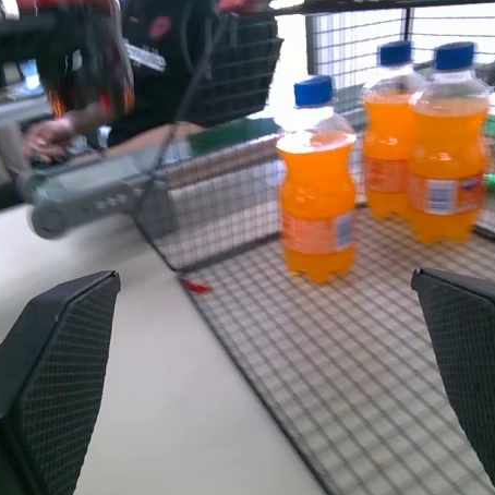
Can you estimate how wide the bottle located at (451, 107) actually is? Give it in cm. Leave out the unit.
5.2

Work out how long the bottle located at (451, 107) is. Give it in cm. Leave out the unit.
15.4

